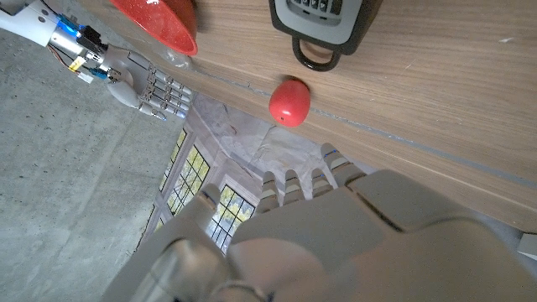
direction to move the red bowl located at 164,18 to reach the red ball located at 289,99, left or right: right
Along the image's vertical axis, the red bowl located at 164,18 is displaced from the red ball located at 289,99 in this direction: up.
